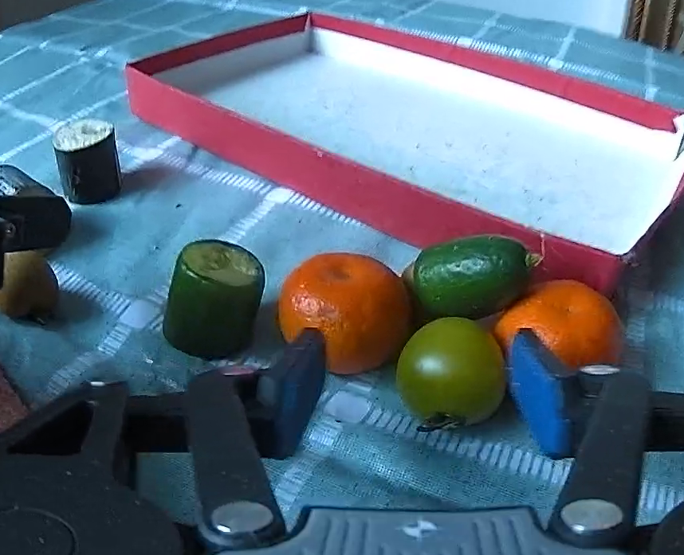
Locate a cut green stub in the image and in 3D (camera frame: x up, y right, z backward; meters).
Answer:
(214, 298), at (-0.008, -0.044, -0.204)

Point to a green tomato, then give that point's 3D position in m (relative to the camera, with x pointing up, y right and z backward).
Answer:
[450, 370], at (-0.029, 0.033, -0.179)

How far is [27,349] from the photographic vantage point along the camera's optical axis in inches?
8.29

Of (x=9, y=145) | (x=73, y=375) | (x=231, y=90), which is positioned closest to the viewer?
(x=73, y=375)

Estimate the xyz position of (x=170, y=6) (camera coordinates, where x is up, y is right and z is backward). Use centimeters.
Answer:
(30.7, -20.9, -62.5)

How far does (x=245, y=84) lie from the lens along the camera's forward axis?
41.7 cm

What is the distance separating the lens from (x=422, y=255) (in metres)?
0.21

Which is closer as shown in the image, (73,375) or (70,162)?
(73,375)

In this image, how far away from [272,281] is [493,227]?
0.09m

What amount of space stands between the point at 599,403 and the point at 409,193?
0.18m

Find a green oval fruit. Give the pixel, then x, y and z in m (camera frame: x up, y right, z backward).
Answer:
(474, 276), at (0.000, 0.043, -0.192)

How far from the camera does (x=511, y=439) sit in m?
0.19

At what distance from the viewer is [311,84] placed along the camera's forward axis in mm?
417

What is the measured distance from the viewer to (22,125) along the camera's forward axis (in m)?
0.37

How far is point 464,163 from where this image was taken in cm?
33.3

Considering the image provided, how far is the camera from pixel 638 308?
0.779 ft

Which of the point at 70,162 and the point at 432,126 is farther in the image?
the point at 432,126

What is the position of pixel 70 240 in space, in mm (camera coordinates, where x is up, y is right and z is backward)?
(15, -132, -267)

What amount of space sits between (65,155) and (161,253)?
0.08m

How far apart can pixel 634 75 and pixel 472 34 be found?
174mm
